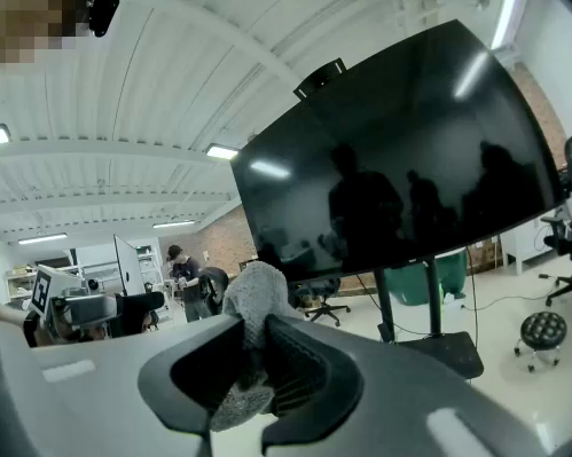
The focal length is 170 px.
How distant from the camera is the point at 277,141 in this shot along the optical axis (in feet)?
2.33

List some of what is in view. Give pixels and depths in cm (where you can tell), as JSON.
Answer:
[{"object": "grey knitted cloth", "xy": [253, 293]}, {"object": "TV", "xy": [405, 170], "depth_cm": 49.1}]

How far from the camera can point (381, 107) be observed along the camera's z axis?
493 millimetres

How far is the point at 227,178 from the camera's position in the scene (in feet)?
11.68

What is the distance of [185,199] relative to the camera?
136.49 inches

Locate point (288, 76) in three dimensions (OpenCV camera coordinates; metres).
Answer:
(0.079, -1.566, 1.462)

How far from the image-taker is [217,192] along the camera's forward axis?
4166 mm

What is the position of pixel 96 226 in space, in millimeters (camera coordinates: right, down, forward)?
(-4650, -63, 2800)

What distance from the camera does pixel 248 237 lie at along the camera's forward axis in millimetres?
4209

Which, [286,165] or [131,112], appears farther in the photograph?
[131,112]

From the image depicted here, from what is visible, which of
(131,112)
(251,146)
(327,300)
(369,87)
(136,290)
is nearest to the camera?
(369,87)

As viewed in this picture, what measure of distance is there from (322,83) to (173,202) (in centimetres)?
367.5

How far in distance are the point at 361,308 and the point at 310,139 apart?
245.9 cm

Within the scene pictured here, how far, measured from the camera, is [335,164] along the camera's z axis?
0.60 meters

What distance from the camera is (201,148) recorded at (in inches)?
90.96

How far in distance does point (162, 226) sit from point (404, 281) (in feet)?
16.67

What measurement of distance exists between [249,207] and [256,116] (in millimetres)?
1920

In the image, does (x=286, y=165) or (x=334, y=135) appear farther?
(x=286, y=165)
